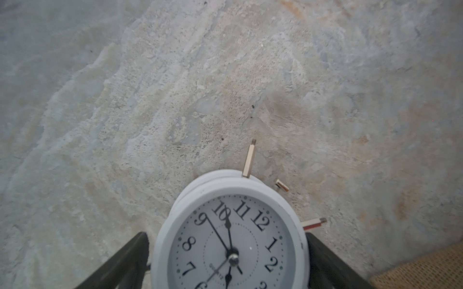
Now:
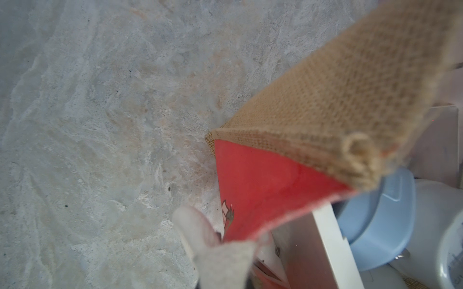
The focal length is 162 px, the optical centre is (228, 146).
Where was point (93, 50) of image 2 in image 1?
[200, 54]
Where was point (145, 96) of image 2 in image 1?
[269, 160]
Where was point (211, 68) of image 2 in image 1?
[399, 134]
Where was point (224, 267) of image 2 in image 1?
moved
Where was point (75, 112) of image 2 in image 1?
[142, 159]
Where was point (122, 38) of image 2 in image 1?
[253, 45]
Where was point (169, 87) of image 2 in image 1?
[315, 153]
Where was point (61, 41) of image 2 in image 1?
[152, 27]
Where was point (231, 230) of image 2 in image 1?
moved
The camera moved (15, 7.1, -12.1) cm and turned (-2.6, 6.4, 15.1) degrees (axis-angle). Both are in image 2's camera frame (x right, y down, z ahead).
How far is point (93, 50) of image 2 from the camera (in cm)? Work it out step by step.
Match in image 1: (200, 54)
Lens distortion: small, but non-square pixels can throw off triangulation
Depth ≈ 24.8 cm
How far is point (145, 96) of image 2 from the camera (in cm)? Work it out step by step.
Match in image 1: (269, 160)
Lens distortion: small
Without the rotation = (269, 160) rotated by (2.6, -6.4, -15.1) degrees = (252, 144)
Parallax in x = 252 - 145 = 107 px
Pixels from centre = 252 - 228 = 24 px
Depth = (focal length · move right - pixels from centre · move ahead) / parallax = (162 · 15 - 24 · (-12.1)) / 107 = (2430 - (-290.4)) / 107 = 2720.4 / 107 = 25.4 cm
